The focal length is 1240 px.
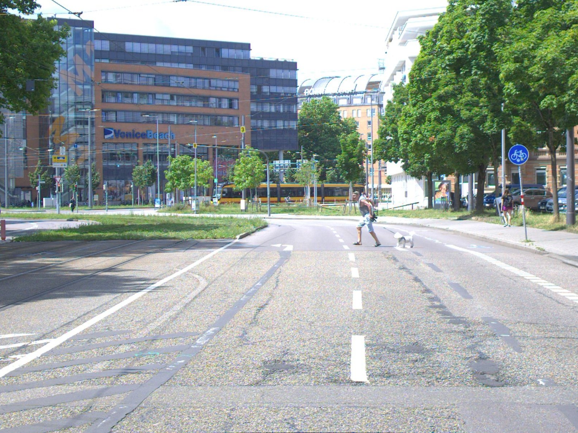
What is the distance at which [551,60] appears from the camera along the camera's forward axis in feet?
115

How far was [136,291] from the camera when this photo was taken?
65.4ft

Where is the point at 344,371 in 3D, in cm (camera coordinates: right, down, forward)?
(50, 139, 1116)

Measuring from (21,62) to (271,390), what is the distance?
1703 inches

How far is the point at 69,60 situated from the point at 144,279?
31002mm

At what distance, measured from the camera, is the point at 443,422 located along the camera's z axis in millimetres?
8623

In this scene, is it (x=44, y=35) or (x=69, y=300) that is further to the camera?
(x=44, y=35)

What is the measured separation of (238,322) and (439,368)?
13.9ft

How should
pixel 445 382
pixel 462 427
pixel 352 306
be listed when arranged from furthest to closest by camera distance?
1. pixel 352 306
2. pixel 445 382
3. pixel 462 427

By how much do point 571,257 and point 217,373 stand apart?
69.7ft

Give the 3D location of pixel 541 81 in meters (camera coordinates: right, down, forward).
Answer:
(7.49, -3.99, 36.57)

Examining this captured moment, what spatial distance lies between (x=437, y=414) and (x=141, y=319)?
281 inches

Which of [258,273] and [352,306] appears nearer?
[352,306]

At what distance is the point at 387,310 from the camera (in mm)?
16508

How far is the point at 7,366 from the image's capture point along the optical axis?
37.3 ft

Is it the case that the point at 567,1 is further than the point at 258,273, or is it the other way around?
the point at 567,1

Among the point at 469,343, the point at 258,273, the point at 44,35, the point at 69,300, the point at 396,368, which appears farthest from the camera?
the point at 44,35

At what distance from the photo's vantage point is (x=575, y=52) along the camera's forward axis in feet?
117

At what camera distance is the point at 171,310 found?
1650cm

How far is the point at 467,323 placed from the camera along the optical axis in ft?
49.4

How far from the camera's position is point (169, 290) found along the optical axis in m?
19.9

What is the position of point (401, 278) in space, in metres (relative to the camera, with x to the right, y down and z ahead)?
(2.12, 1.15, 23.20)

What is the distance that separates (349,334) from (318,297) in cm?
462
